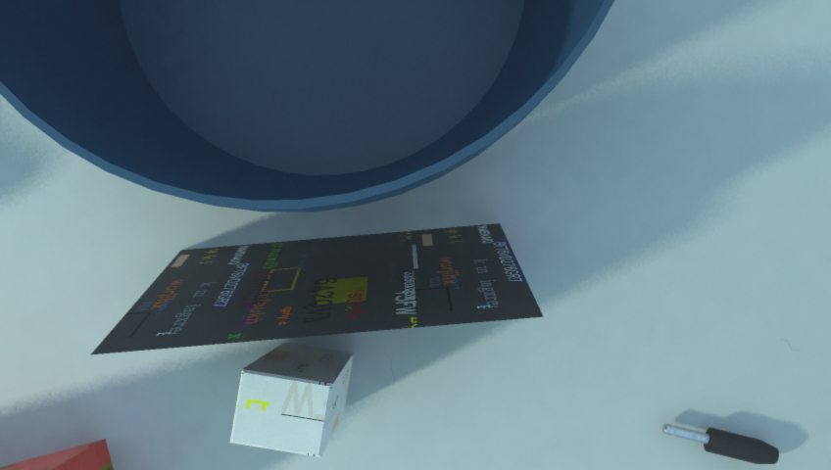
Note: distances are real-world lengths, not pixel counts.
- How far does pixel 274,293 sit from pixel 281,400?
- Approximately 4 centimetres.
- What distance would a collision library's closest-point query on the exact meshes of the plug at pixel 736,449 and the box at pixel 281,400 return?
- Approximately 12 centimetres.
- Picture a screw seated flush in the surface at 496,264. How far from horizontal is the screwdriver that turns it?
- Approximately 18 deg.
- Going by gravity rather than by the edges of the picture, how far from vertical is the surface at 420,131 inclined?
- Approximately 90 deg.
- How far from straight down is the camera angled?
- Approximately 2 deg.
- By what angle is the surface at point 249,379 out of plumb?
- Approximately 90 deg.
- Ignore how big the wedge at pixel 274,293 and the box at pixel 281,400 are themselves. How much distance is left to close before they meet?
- Approximately 1 centimetre.
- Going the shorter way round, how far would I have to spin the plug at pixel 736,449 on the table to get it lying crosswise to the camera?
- Approximately 14 deg.
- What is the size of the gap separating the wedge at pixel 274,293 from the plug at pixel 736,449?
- Approximately 8 centimetres.
